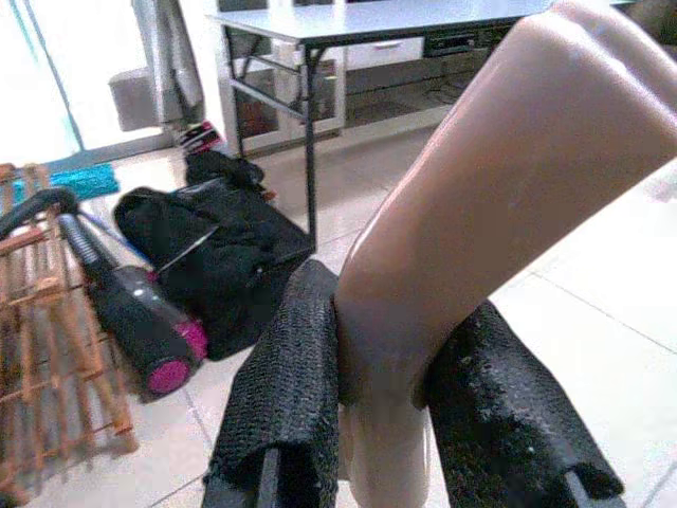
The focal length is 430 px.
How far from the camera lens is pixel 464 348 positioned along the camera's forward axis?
6.6 cm

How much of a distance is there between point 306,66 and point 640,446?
1.115 meters

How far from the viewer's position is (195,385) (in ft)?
3.197

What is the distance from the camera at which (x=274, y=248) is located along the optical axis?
1.007 meters

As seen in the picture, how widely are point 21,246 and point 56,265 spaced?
0.064 m

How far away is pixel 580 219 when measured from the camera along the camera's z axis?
0.065 m

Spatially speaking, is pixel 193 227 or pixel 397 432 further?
pixel 193 227

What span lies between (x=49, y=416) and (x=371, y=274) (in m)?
1.103

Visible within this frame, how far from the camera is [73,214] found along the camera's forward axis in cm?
89.8

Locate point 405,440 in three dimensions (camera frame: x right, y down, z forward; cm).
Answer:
(1.4, 3.8, 8.7)

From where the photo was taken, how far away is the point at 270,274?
3.215ft

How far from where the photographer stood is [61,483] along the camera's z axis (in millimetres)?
804

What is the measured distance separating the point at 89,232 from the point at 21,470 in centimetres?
46.6

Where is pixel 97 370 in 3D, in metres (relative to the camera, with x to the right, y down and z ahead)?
(-0.411, 0.204, 0.737)

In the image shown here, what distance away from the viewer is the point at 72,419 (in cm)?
90.9

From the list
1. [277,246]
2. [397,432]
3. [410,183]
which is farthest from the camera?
[277,246]

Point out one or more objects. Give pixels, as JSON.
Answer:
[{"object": "worktop", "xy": [370, 22]}]

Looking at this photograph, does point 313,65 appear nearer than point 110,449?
No
